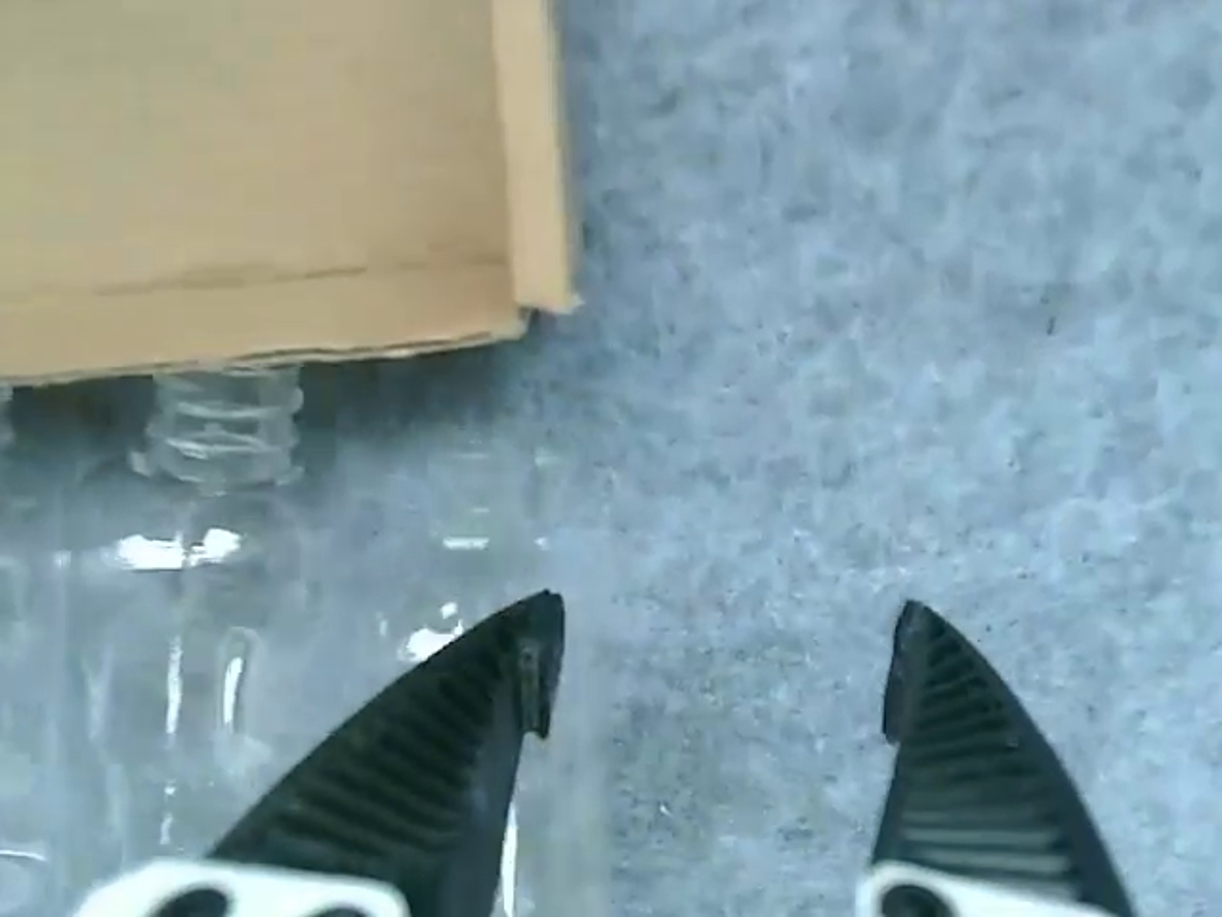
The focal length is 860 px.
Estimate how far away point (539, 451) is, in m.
0.146
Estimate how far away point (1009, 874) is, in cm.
7.6
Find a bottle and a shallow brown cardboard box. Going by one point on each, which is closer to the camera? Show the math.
Bottle: at (188, 553), depth ≈ 15.5 cm
Shallow brown cardboard box: at (243, 180), depth ≈ 13.1 cm
Compare the depths: 13.1 < 15.5
Closer: shallow brown cardboard box
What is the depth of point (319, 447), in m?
0.147
